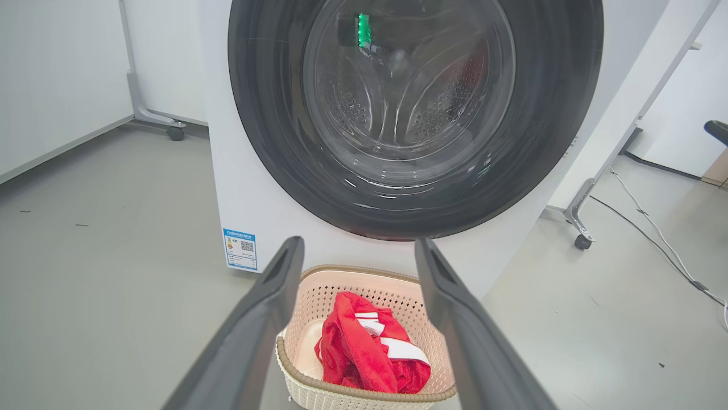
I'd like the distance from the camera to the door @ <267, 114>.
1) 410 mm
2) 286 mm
1

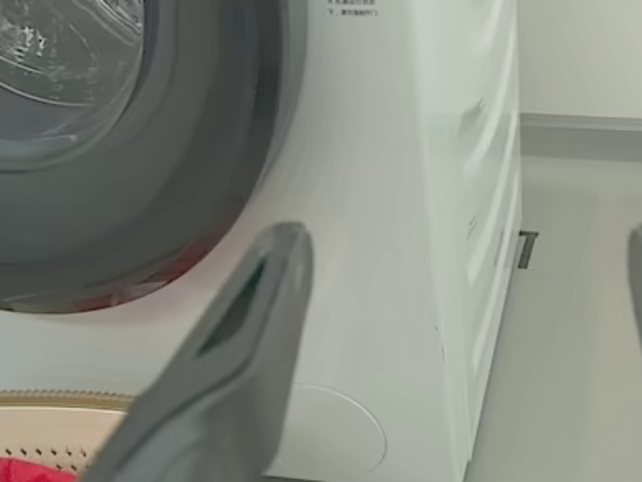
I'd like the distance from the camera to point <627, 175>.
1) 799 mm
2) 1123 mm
2

